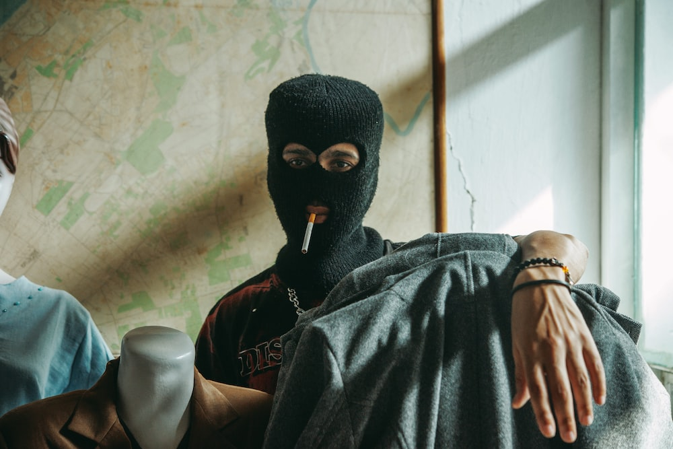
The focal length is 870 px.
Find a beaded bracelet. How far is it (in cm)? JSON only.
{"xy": [546, 262], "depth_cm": 96.9}
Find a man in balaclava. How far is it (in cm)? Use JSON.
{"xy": [330, 242], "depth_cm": 129.5}
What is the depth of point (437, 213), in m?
1.598
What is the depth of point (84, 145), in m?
1.466
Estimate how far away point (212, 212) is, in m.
1.522
